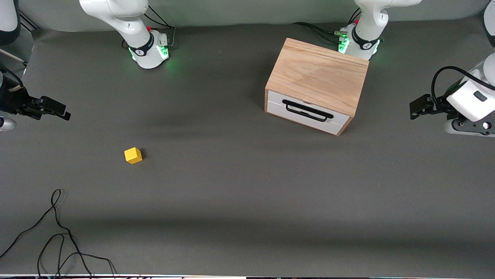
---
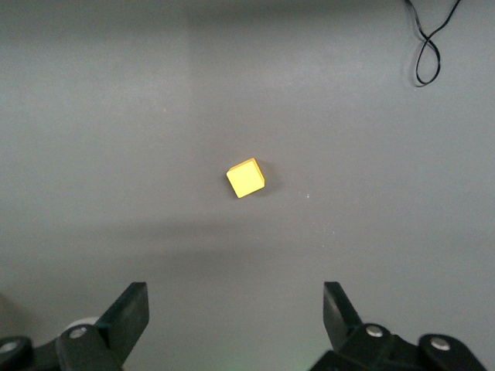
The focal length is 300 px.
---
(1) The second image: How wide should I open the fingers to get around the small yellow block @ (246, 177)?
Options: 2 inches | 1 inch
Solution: 2 inches
